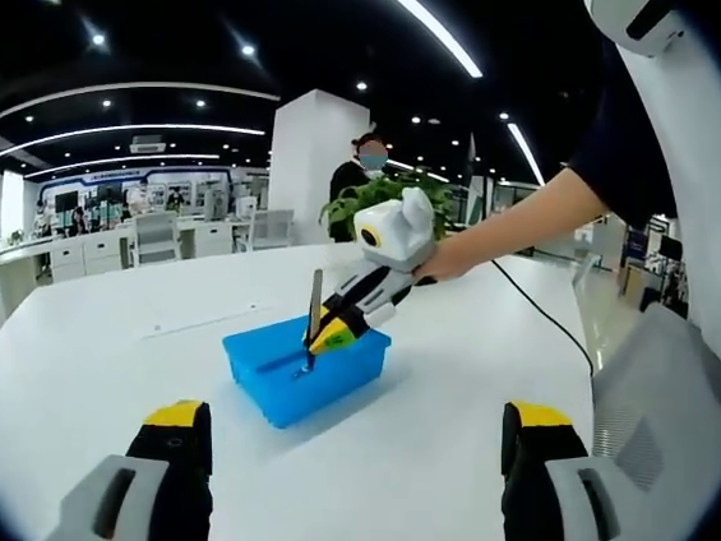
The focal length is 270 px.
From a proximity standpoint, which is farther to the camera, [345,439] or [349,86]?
[349,86]

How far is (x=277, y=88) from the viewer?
3.13 m

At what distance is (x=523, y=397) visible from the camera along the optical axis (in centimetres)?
26.9

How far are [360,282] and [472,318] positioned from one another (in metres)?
0.33

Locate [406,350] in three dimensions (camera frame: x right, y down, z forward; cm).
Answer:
(7.0, 12.0, 39.1)

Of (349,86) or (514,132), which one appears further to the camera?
(514,132)

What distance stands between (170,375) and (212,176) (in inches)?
255.22

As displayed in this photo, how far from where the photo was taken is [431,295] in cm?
66.4

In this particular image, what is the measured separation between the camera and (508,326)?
19.50 inches

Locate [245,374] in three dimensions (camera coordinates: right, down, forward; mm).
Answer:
(-112, 100, 231)

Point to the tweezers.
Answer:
(314, 305)

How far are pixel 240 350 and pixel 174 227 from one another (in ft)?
7.93

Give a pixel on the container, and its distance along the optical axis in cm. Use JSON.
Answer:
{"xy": [277, 389], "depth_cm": 20.4}

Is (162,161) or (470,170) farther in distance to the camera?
(162,161)

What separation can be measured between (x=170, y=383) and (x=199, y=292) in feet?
1.16

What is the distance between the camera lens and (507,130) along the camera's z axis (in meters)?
3.72

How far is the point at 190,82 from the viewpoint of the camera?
245.5cm

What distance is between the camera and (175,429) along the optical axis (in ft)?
0.22

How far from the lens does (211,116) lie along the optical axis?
12.226 ft
